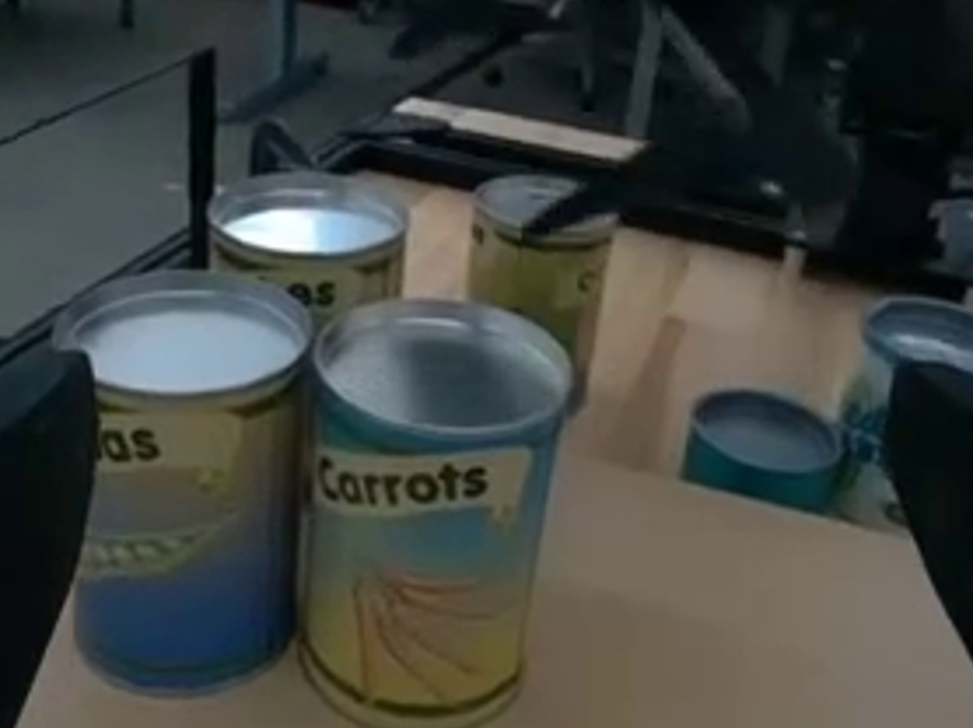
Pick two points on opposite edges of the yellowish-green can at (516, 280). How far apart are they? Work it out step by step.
Physical span ≈ 6.0 cm
Opposite edges: (471, 273), (598, 294)
Span in pixels = √((598 - 471)² + (294 - 273)²) = 129 px
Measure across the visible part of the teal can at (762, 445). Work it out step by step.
Physical span ≈ 6.0 cm
Opposite edges: (692, 428), (838, 465)
Span in pixels = √((838 - 692)² + (465 - 428)²) = 151 px
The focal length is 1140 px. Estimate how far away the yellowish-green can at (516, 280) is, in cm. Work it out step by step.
Distance = focal length · physical span / span in pixels = 1140 · 6.0 / 129 = 53.0 cm
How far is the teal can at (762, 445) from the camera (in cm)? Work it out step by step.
Distance = focal length · physical span / span in pixels = 1140 · 6.0 / 151 = 45.3 cm
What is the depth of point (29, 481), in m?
0.09
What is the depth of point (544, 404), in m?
0.29
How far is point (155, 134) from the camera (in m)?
3.39
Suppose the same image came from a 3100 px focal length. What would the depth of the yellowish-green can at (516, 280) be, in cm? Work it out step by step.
Distance = focal length · physical span / span in pixels = 3100 · 6.0 / 129 = 144.2 cm
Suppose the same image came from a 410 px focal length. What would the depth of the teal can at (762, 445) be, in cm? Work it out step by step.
Distance = focal length · physical span / span in pixels = 410 · 6.0 / 151 = 16.3 cm
